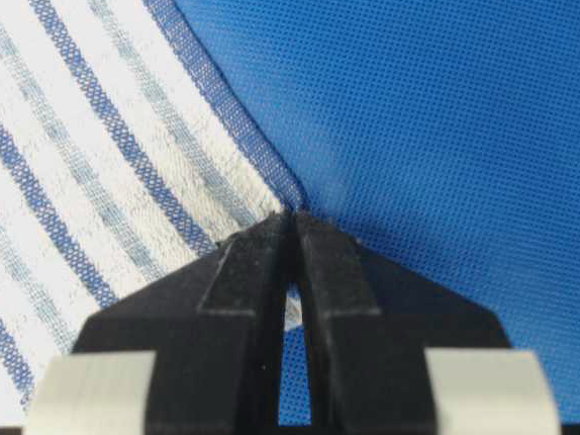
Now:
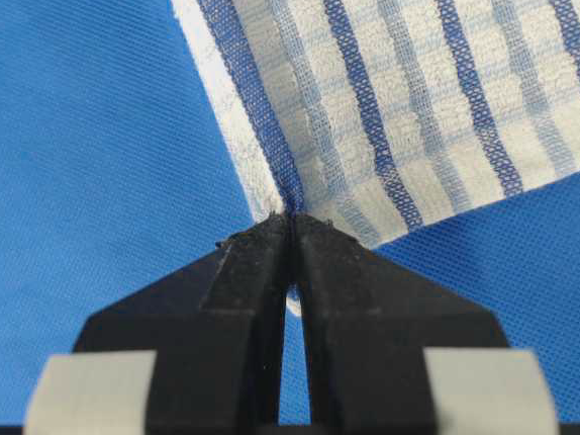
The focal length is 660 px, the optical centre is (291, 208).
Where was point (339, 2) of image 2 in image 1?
out of view
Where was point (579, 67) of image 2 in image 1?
out of view
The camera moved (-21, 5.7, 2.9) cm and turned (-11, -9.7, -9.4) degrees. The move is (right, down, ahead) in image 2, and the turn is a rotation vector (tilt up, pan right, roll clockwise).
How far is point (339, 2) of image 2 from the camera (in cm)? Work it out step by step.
Match in image 1: out of view, so can't triangulate
Estimated depth ≈ 16.3 cm
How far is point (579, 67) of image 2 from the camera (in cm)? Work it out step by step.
Match in image 1: out of view, so can't triangulate
Estimated depth ≈ 16.1 cm
